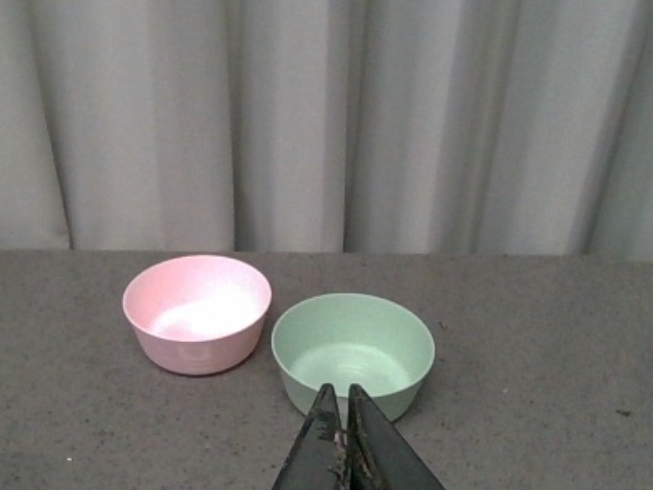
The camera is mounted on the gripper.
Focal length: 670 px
**Determine whether pixel <332, 342> or pixel <568, 144> is closer to the camera.**
Pixel <332, 342>.

**Determine whether pixel <422, 172> or pixel <358, 487> is closer to the camera.**
Pixel <358, 487>.

**Determine whether pixel <508, 424> or pixel <295, 47> is closer to the camera.**
Pixel <508, 424>.

**Along the viewing direction, how far away is pixel <477, 175> (centimetres)?**
Approx. 70.8 cm.

**how far is pixel <295, 47> from pixel <477, 175> in real life
(in centimetres)**
Approx. 24.3 cm.

